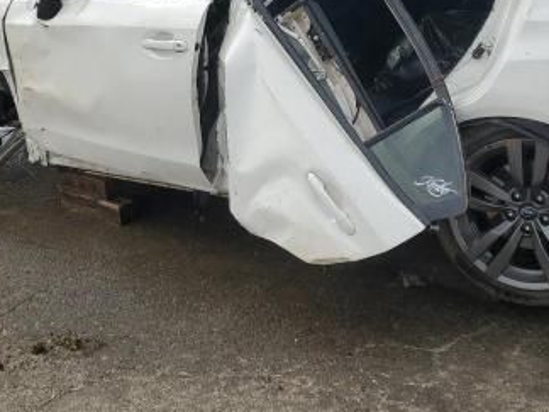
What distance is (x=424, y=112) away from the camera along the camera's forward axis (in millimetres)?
3300

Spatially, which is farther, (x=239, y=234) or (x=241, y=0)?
(x=239, y=234)

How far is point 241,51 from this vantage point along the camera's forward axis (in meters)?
3.28

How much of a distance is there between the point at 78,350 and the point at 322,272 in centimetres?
108

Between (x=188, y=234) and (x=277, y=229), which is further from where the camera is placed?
(x=188, y=234)

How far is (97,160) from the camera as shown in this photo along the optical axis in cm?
436

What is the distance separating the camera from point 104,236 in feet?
14.9

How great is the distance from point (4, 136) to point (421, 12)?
10.3ft

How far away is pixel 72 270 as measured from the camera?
4.23 metres

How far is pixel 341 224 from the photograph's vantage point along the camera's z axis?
10.4 feet

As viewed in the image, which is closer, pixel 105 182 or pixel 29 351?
pixel 29 351

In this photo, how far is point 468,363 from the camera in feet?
10.8

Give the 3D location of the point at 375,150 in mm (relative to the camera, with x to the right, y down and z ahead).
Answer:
(363, -201, 3256)

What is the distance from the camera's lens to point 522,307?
3.60 metres

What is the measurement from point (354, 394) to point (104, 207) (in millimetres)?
2006

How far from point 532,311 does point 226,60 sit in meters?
1.55

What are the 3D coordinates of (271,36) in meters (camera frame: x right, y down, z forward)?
(-0.01, -0.61, 3.23)

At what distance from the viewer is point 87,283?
4.09 meters

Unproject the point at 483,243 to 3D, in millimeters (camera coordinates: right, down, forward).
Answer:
(805, 145, 3462)

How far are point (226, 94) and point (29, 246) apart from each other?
1.62 metres

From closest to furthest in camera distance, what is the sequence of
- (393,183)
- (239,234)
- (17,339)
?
(393,183)
(17,339)
(239,234)

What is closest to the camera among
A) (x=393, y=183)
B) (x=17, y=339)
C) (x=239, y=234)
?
(x=393, y=183)

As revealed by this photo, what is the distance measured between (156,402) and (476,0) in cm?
248
